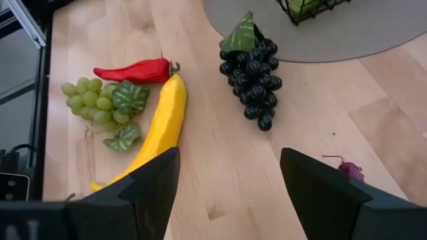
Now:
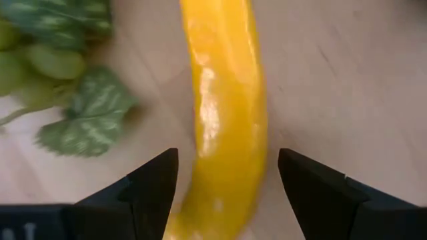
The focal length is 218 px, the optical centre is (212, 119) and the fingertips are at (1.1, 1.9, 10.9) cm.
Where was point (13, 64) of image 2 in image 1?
[107, 115]
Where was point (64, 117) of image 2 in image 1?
[114, 137]
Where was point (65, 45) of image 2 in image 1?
[124, 112]
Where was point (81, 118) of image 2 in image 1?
[120, 139]
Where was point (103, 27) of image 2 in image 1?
[140, 109]
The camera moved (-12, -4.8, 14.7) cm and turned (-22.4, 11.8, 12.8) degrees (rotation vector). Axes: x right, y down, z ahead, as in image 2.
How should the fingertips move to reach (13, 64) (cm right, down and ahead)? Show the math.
In image 1: (107, 115)
Lens distortion: small, but the point shifts too little to triangulate reliably
Depth by eye ≈ 9.1 cm
Right of the camera ≈ -8.5 cm
Down from the camera ≈ -2.3 cm
Offset = (right, down, depth) − fingertips = (-8.5, -2.3, 9.1) − (1.1, 1.9, 10.9) = (-9.6, -4.2, -1.8) cm
Between the fingers? no
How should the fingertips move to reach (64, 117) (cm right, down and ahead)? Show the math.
In image 1: (114, 137)
Lens distortion: small
Corrected for the turn = (114, 137) rotated by (22.4, -11.8, -12.8) degrees = (47, 78)
Disparity in y = 78 − 117 = -39 px
Pixels from centre = 78 − 119 = -41 px
Depth = (focal length × move down − pixels from centre × move ahead) ÷ disparity = (218 × (-4.8) − (-41) × 14.7) ÷ (-39) = (-1046.4 − (-602.7)) ÷ (-39) = -443.7 ÷ (-39) = 11.4 cm
Right of the camera = (x − centre x) × depth ÷ focal length = (64 − 212) × 11.4 ÷ 218 = -7.7 cm
Down from the camera = (y − centre y) × depth ÷ focal length = (117 − 119) × 11.4 ÷ 218 = -0.1 cm
Offset = (right, down, depth) − fingertips = (-7.7, -0.1, 11.4) − (1.1, 1.9, 10.9) = (-8.8, -2.0, 0.5) cm
Between the fingers? no
